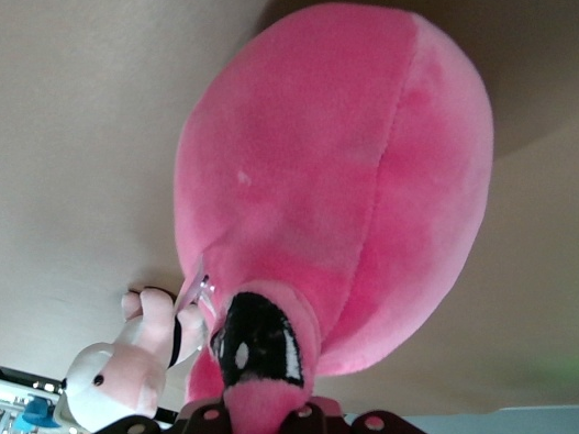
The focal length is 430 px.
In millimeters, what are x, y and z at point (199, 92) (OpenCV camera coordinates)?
(-54, -74, 256)

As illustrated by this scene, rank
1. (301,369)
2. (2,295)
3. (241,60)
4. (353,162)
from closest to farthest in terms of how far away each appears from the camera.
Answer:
(301,369), (353,162), (241,60), (2,295)

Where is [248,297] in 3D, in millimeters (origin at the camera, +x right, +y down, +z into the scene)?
(-12, 24, 128)

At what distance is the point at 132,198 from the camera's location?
0.373 m

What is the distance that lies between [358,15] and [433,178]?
0.213 feet

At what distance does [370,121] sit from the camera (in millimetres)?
146

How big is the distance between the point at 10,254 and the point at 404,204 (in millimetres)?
569

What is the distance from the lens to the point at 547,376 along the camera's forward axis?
570 millimetres

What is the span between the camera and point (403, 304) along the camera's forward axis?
0.157 meters

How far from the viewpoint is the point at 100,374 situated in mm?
481

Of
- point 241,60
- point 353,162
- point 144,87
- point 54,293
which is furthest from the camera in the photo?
point 54,293

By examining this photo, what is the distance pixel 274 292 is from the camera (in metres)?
0.129

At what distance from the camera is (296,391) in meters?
0.115

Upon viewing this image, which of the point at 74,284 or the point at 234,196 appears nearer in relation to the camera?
the point at 234,196

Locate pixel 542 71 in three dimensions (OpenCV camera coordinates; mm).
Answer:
(121, -70, 202)

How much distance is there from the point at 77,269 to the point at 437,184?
523 millimetres

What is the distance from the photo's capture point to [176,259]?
466 millimetres

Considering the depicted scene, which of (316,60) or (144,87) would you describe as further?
(144,87)

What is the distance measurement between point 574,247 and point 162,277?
0.426m

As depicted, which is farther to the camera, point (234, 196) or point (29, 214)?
point (29, 214)

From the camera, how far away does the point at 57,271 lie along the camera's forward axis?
0.570 meters

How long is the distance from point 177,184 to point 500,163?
0.192m

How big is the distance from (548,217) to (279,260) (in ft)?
0.759
